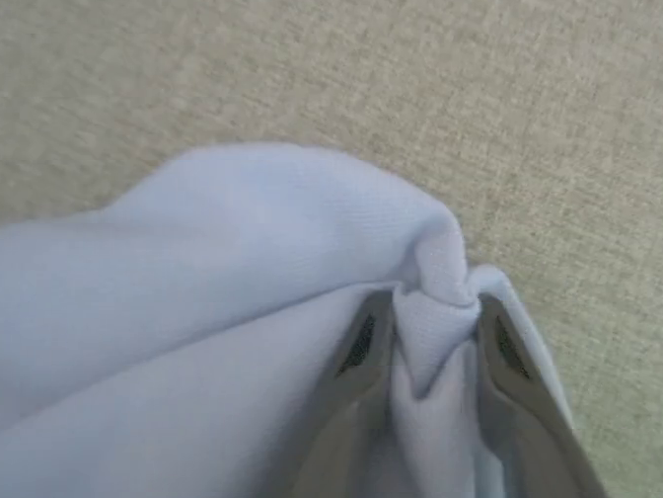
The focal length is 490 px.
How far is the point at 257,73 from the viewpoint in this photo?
10.7 centimetres

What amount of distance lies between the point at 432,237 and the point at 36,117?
0.282ft

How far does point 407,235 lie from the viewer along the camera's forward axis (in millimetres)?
99

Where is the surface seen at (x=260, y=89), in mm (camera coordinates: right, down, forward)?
(-14, -34, 107)

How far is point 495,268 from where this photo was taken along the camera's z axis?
98 mm

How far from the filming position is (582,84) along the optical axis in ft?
0.33

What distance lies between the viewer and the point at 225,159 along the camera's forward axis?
10.2cm

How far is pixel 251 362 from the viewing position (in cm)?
9.3

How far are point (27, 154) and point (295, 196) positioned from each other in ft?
0.19

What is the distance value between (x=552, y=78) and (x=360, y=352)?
7.3cm

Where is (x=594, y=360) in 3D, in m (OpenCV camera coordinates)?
(0.055, 0.024, 0.095)

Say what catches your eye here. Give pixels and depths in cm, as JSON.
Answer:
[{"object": "garment", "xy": [128, 302], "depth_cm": 9.7}]

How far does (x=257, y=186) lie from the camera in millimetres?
100

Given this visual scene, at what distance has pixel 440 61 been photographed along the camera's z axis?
0.10m

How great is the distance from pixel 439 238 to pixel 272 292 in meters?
0.04
